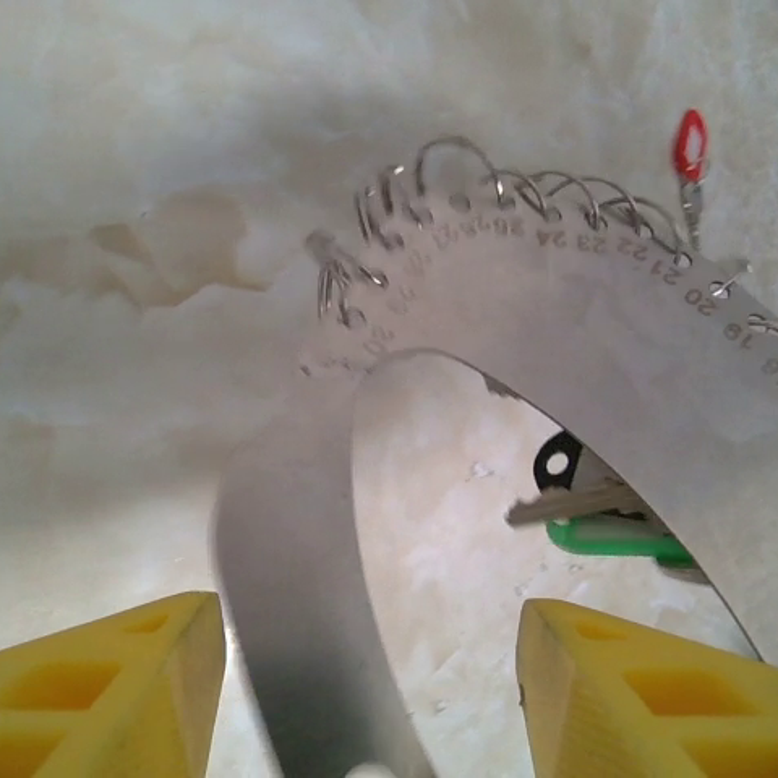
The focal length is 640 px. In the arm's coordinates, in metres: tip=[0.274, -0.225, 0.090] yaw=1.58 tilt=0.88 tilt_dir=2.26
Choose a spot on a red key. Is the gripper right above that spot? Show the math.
Red key: at (692, 146)
Where the gripper would land: (149, 551)
Gap right in the picture ≈ 0.299 m
Gap up in the picture ≈ 0.185 m
Picture right, in the arm's axes = (cos(yaw), sin(yaw)) = (cos(1.58), sin(1.58)) = (-0.009, 1.000)
Picture up, in the arm's axes = (-sin(yaw), cos(yaw)) = (-1.000, -0.009)
Move = gap right × picture right + gap up × picture up = 0.299 × (-0.009, 1.000) + 0.185 × (-1.000, -0.009) = (-0.188, 0.297) m
Target = tip + move = (0.274, -0.225) + (-0.188, 0.297) = (0.086, 0.072) m
Length of the move = √((-0.188)² + 0.297²) = 0.352 m
Lined up (within 0.02 m)? 0.352 ≥ 0.02, so no
